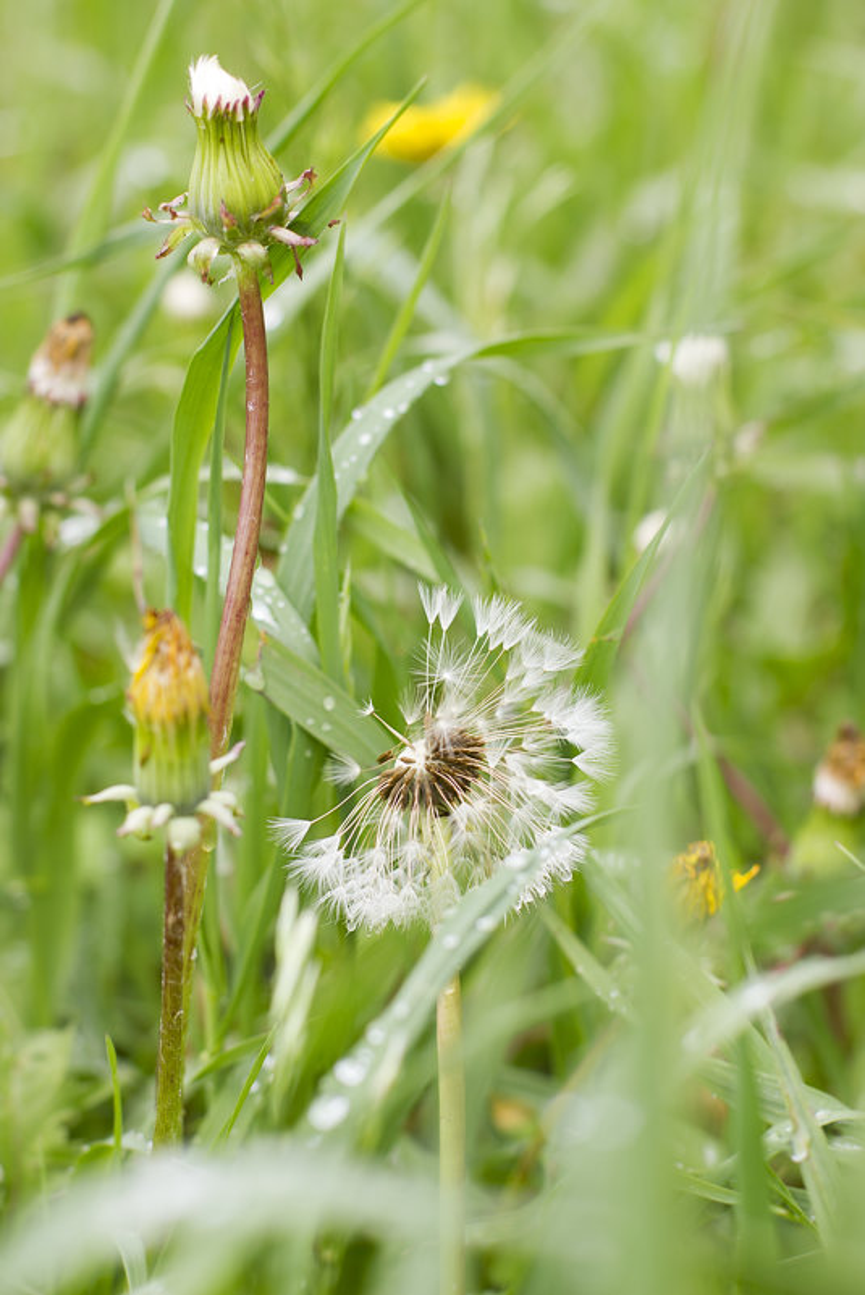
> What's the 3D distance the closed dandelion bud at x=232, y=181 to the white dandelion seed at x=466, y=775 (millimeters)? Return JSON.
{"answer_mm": 73}
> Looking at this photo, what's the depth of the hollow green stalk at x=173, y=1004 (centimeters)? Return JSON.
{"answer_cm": 21.0}
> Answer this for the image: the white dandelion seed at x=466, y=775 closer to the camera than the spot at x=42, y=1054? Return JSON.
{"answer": true}
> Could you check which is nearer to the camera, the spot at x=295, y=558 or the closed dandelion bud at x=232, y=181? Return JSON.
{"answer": "closed dandelion bud at x=232, y=181"}
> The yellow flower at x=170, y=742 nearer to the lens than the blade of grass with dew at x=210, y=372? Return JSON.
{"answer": true}
